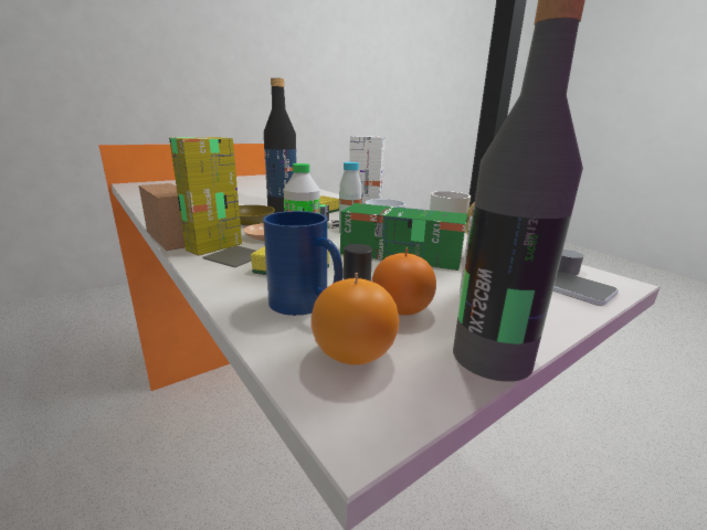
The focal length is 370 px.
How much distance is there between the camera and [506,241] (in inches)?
11.39

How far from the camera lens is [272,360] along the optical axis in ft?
1.150

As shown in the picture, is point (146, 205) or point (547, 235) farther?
point (146, 205)

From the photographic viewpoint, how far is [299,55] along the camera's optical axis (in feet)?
8.399

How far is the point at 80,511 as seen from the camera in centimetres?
105.5

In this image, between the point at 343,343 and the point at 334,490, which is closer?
the point at 334,490

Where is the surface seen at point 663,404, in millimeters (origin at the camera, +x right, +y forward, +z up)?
(1293, 1535, -583)

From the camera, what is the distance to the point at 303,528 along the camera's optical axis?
1.029 metres

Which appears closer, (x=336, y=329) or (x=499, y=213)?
(x=499, y=213)

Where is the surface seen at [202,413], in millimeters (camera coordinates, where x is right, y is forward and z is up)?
(-582, 1419, -573)

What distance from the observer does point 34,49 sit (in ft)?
6.282

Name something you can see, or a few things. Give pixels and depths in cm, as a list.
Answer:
- tile (231, 256): 60.2 cm
- cylinder (357, 262): 47.7 cm
- bottle (278, 147): 84.9 cm
- box (162, 214): 60.6 cm

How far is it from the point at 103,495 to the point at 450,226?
4.228 feet

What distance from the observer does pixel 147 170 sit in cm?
127.4

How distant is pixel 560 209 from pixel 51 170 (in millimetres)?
2677

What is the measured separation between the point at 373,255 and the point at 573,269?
0.311 m

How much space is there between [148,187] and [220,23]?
2133mm

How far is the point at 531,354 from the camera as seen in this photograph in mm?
328
